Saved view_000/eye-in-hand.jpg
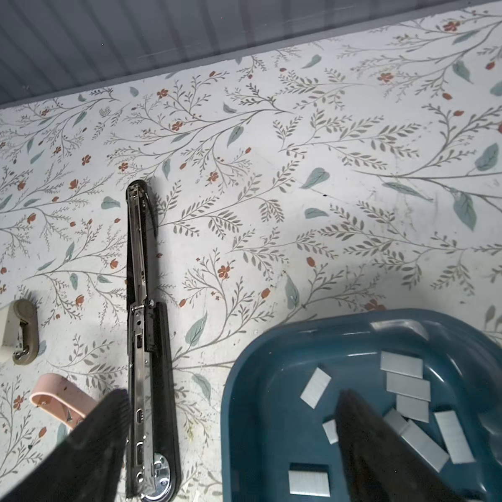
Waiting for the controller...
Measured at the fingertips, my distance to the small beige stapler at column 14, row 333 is 0.308m.
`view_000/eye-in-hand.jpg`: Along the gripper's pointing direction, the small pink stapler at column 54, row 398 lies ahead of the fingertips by 0.089m.
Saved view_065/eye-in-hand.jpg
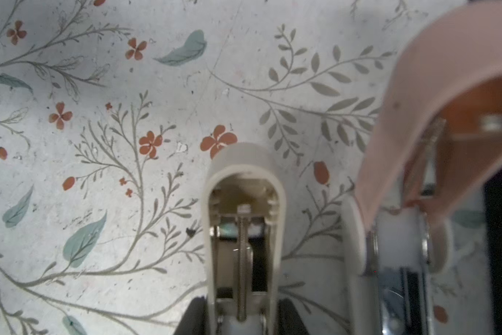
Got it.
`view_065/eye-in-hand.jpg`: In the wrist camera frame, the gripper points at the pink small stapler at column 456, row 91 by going up.
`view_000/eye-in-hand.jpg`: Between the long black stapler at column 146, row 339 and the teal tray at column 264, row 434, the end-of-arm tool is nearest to the teal tray.
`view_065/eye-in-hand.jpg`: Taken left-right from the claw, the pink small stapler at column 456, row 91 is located 0.034m to the right.
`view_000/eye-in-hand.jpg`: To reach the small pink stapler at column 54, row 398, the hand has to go left.
